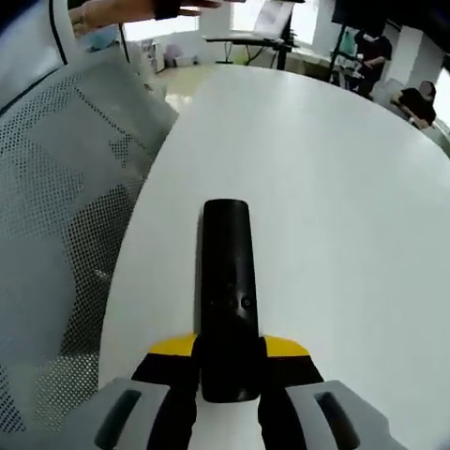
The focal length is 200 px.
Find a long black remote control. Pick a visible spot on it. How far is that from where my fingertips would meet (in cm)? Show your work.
Where the fingertips would meet: at (243, 320), depth ≈ 12.8 cm
Long black remote control: at (229, 335), depth ≈ 10.5 cm
Forward = object depth - fingertip depth = 10.5 - 12.8 = -2.3 cm
Right of the fingertips ≈ -1.0 cm
Down from the fingertips ≈ 0.0 cm
Distance = sqrt(forward^2 + right^2 + down^2) = sqrt((-2.3)^2 + (-1.0)^2 + 0.0^2) = 2.5 cm
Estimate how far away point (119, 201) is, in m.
0.226
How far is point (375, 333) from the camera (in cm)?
12.6
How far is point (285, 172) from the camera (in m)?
0.206
